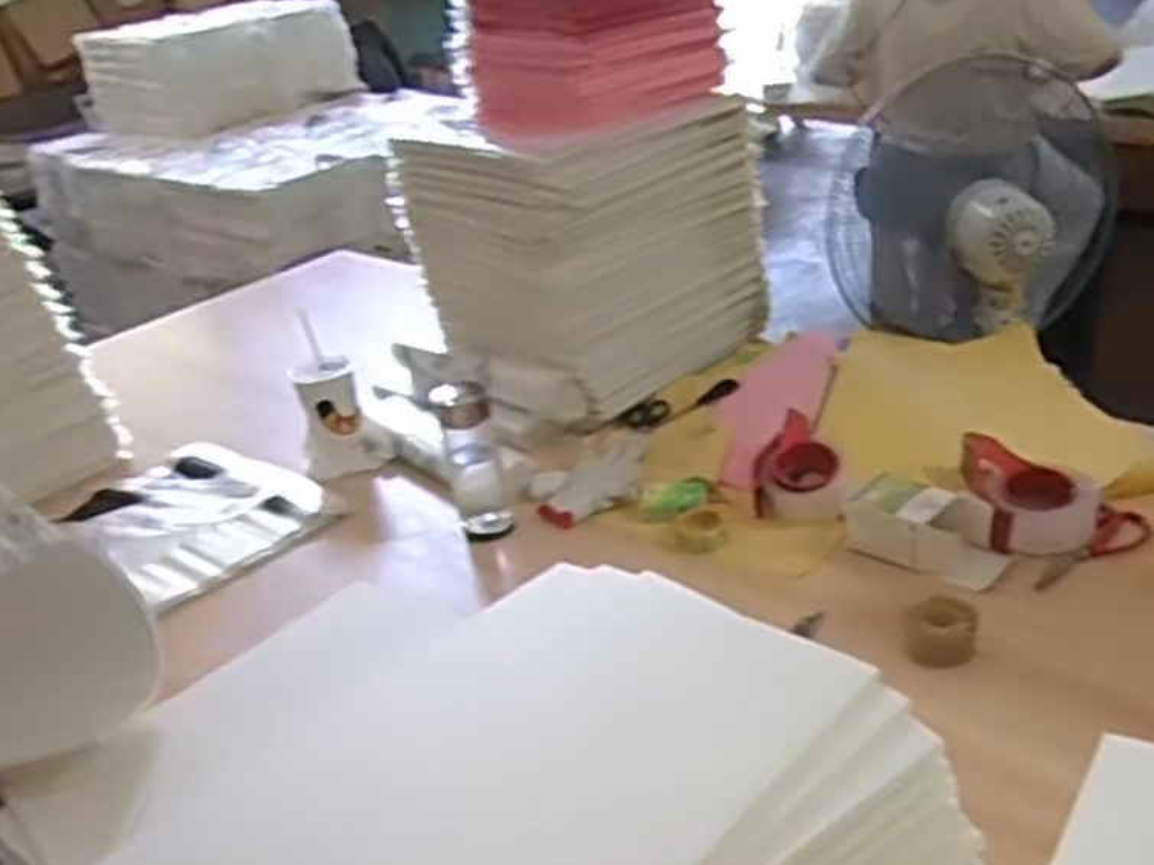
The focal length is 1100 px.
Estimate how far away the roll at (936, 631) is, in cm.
109.5
